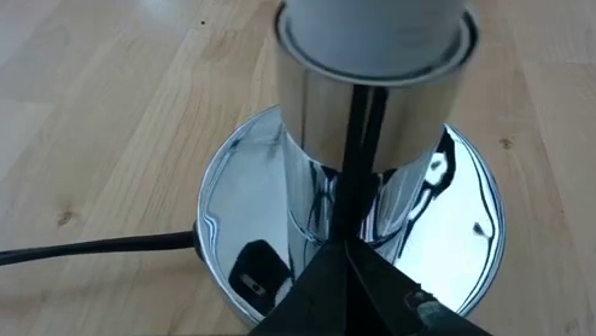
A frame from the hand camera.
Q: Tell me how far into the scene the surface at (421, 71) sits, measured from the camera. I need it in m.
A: Approximately 0.067 m
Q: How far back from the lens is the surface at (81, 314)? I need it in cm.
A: Approximately 12.2 cm
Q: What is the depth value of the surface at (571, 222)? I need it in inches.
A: Approximately 5.3 in
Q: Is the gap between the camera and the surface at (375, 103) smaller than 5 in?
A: Yes
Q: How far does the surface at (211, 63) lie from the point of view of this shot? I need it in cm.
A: Approximately 19.7 cm
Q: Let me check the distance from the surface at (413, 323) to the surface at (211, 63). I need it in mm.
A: Approximately 168 mm
